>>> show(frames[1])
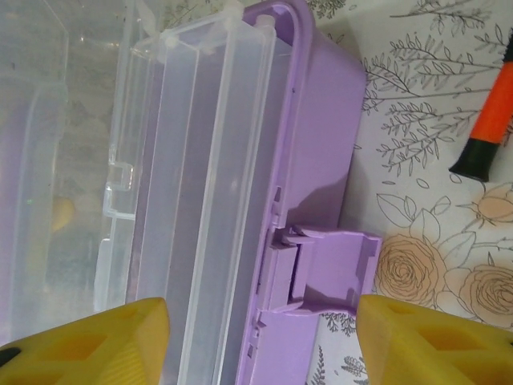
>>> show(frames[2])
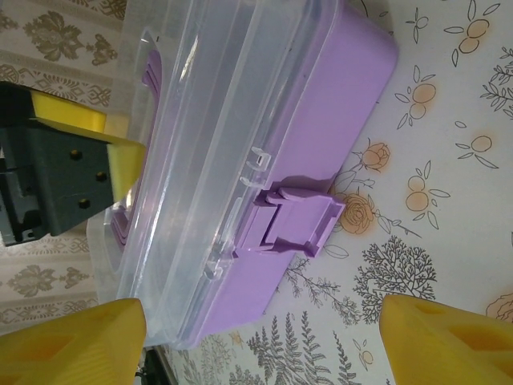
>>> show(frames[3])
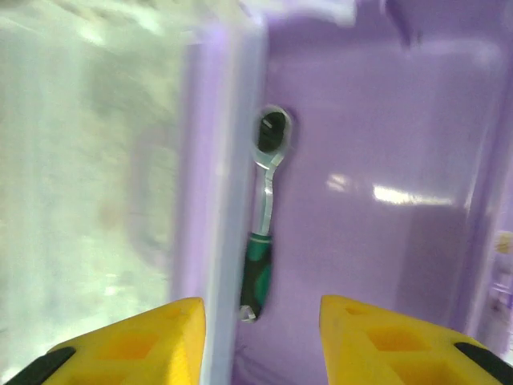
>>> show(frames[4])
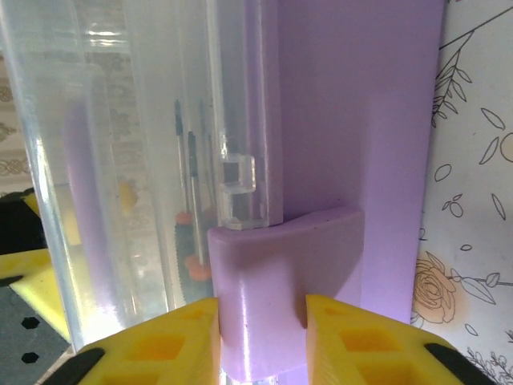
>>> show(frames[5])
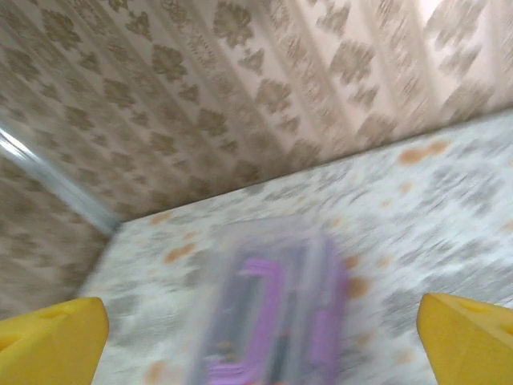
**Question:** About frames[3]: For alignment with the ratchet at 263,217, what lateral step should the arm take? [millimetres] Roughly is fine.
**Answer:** right: 3 millimetres

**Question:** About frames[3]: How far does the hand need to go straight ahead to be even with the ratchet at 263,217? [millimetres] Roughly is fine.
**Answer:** about 124 millimetres

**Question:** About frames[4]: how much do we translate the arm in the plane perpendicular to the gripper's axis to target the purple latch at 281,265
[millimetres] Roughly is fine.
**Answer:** right: 4 millimetres and up: 21 millimetres

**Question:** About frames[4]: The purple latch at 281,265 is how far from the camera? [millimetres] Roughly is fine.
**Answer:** about 80 millimetres

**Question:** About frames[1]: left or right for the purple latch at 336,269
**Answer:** right

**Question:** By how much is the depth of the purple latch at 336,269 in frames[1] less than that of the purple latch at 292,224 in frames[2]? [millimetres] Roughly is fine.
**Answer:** 52 millimetres

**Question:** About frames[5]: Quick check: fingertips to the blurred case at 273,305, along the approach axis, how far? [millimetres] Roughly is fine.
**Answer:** about 166 millimetres

